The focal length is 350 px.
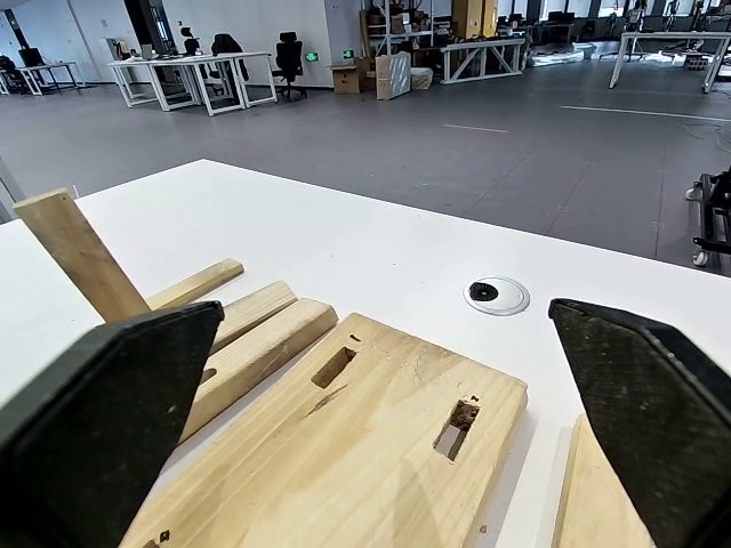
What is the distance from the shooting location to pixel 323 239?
43.4cm

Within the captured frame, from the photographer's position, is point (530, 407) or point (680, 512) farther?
point (530, 407)

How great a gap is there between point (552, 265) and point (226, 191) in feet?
1.694

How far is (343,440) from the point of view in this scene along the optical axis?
18.9 cm

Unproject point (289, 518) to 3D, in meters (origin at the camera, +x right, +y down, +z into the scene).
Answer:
(-0.041, 0.105, 0.160)

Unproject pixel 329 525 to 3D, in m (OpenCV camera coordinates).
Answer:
(-0.022, 0.105, 0.156)

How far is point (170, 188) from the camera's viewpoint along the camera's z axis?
611 mm

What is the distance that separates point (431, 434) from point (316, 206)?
0.406 m

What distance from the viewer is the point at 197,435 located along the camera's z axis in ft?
0.738

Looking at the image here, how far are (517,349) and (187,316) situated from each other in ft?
0.795

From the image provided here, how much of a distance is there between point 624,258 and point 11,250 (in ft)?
2.445

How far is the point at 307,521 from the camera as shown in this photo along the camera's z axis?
159 millimetres

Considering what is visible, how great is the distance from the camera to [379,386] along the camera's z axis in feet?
0.708

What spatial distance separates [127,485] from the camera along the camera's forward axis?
0.203 feet

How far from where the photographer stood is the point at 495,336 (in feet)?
0.918

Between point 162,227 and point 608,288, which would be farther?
point 162,227

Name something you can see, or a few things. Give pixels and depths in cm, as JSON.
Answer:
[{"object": "board", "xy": [342, 457], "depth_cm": 18.2}]

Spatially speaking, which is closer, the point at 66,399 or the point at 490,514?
the point at 66,399
